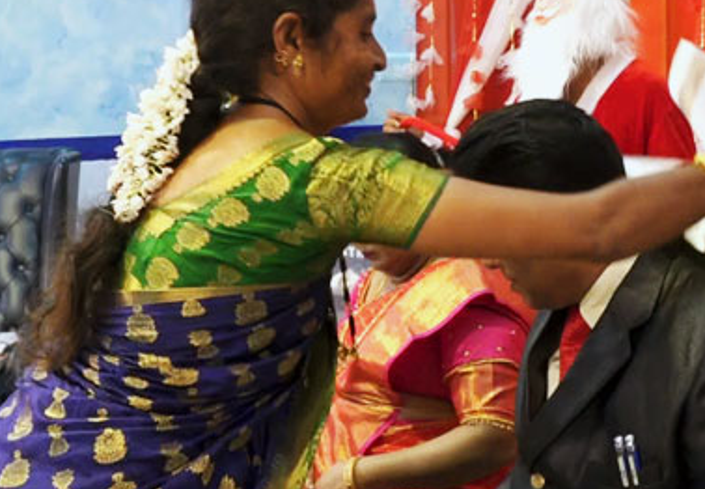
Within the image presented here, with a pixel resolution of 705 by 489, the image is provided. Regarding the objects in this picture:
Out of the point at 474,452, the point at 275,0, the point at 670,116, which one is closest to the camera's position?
the point at 275,0

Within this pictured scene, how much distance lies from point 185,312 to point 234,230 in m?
0.11

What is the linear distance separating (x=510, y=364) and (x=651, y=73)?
2.26 meters

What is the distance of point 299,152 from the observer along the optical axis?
1388mm

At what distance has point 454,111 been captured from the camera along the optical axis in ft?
17.4

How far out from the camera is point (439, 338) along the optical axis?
196 cm

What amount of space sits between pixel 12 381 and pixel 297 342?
2735mm

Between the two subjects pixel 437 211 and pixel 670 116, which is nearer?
pixel 437 211

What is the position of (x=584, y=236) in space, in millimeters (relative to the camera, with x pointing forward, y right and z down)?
(1221, 216, -8)

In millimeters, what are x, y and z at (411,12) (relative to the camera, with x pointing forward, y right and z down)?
(6303, 282, -1116)

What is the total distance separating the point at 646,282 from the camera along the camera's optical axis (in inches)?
55.3

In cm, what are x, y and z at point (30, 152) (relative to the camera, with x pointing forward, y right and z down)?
(480, -115, -33)

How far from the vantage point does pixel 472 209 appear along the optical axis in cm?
127

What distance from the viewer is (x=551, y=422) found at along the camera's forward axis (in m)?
1.43

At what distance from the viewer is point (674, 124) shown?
3743mm

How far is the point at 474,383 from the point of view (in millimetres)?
1913

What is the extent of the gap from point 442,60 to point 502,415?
3.90 metres

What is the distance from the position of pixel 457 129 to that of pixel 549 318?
3874mm

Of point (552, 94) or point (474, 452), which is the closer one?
point (474, 452)

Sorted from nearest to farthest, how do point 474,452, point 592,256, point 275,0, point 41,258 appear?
1. point 592,256
2. point 275,0
3. point 474,452
4. point 41,258

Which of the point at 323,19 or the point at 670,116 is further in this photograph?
the point at 670,116

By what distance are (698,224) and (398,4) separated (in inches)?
207

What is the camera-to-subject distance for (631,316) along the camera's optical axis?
1.39 m
